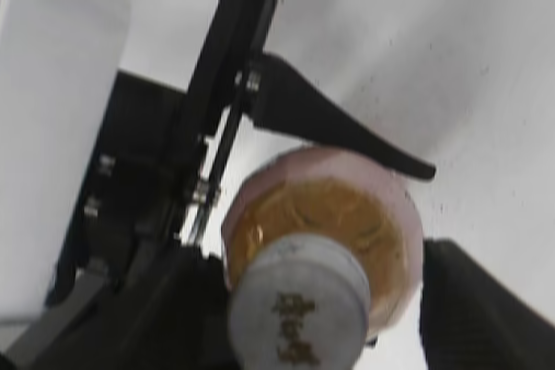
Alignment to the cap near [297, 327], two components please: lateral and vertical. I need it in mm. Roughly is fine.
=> Left by 4 mm, down by 3 mm.
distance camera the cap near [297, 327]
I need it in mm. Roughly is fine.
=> 112 mm.
